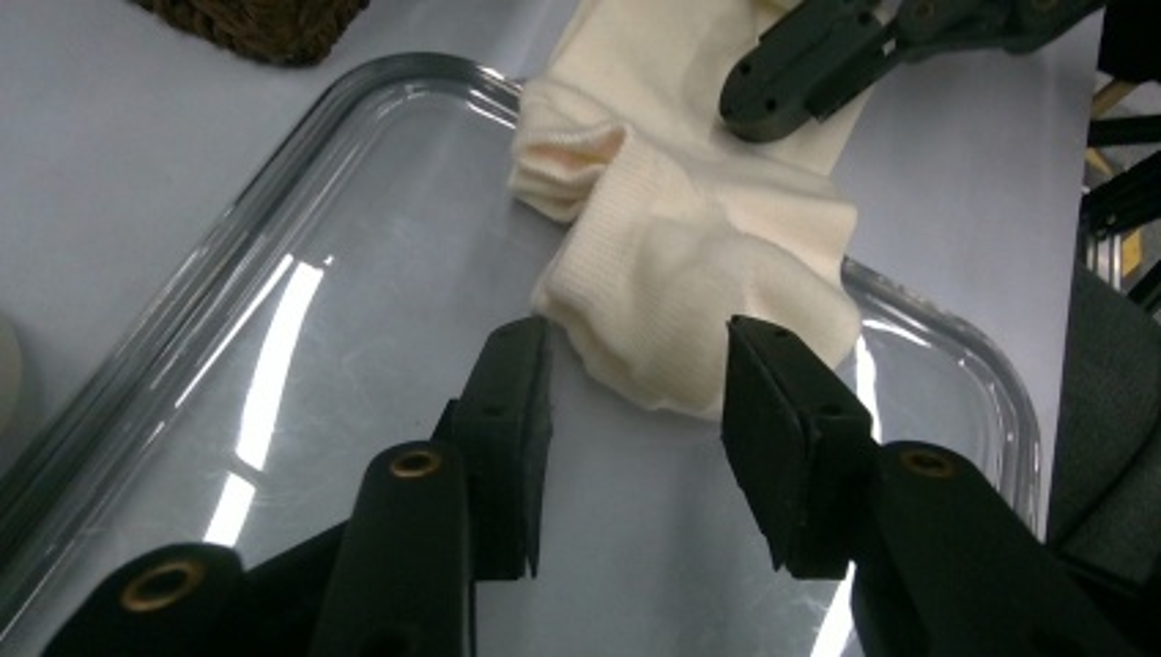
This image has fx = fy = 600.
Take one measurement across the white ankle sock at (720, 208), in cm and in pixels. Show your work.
Actual size: about 7.5 cm
Edges: (523, 201), (854, 213)
Size in the image = sqrt((854 - 523)^2 + (213 - 201)^2) = 331 px
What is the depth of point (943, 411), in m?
0.16
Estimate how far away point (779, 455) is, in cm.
7.1
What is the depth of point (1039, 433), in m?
0.16
